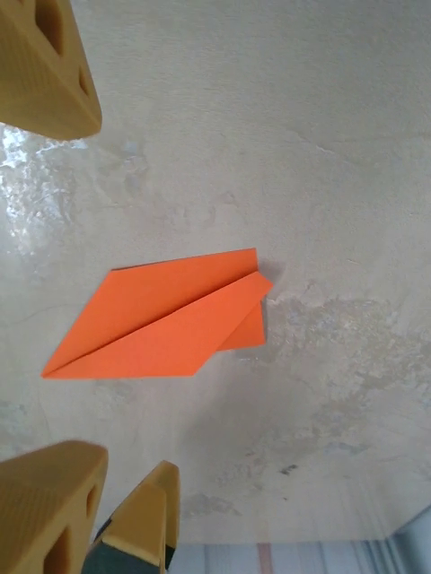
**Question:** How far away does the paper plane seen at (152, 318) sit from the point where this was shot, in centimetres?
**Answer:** roughly 27.0 cm

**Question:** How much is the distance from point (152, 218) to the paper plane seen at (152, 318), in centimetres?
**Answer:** roughly 8.6 cm

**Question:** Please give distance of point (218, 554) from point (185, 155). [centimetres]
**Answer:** roughly 76.9 cm

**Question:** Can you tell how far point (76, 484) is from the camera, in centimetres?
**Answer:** roughly 7.5 cm

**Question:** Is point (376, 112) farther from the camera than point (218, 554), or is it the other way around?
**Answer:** point (218, 554)

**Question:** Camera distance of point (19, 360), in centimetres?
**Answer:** roughly 29.6 cm

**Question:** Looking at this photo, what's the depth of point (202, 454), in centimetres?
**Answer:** roughly 41.8 cm

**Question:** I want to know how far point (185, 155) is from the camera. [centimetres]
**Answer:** roughly 19.4 cm

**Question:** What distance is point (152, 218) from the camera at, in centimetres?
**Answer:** roughly 21.7 cm

